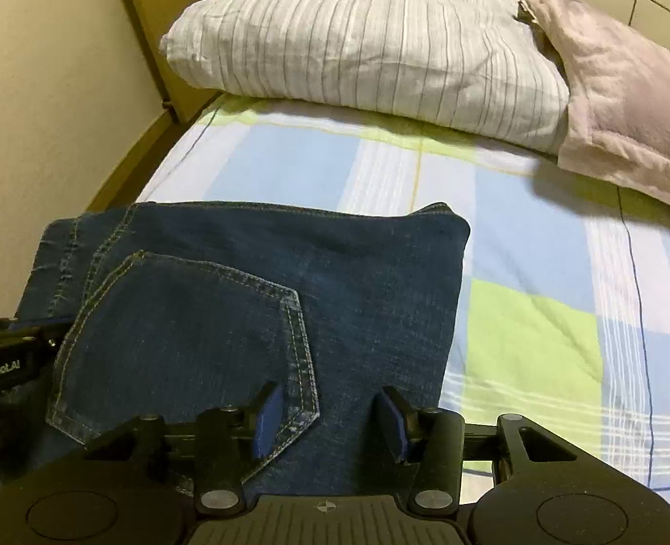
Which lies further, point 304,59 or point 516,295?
point 304,59

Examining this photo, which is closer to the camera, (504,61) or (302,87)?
(504,61)

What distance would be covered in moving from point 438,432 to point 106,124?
1.568m

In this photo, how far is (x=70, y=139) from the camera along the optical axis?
3.305 ft

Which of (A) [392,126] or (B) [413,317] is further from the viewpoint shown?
(A) [392,126]

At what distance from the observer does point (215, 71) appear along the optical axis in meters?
0.415

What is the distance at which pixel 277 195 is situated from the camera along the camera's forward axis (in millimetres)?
353

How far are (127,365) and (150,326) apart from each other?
2.2cm

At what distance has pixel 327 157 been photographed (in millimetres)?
381

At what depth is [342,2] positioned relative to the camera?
1.170 feet

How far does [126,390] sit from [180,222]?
99 mm

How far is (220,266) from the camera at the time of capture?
0.177m

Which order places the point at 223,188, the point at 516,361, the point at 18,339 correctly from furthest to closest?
the point at 223,188 → the point at 516,361 → the point at 18,339

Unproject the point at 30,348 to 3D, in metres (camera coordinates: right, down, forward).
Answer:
(-0.171, 0.038, 0.147)

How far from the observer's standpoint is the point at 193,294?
0.167 m

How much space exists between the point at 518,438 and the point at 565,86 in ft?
1.366

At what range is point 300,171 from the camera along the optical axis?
36.9 centimetres

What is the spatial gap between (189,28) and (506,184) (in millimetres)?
446

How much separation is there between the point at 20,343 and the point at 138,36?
1.591 m

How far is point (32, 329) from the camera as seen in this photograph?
0.498 ft

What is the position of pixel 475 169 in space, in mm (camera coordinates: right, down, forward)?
(157, -118, 374)

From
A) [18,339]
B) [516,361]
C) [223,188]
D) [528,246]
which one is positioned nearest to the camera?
[18,339]

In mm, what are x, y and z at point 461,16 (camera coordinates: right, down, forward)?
(161, -331, 357)
